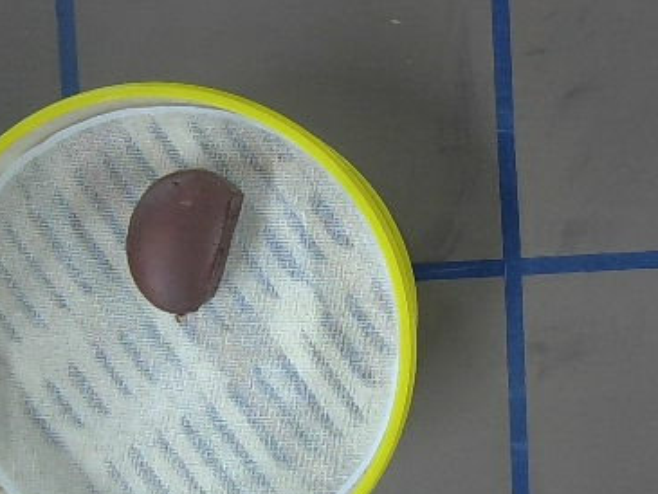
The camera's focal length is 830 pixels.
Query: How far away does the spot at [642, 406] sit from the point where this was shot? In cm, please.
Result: 46.1 centimetres
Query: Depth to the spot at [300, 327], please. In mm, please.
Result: 394 millimetres
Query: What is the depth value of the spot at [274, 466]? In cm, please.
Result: 39.7 centimetres
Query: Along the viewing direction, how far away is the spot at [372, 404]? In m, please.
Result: 0.387 metres
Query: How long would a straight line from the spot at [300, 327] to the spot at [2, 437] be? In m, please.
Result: 0.147 metres
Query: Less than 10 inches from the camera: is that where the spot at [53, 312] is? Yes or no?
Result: no
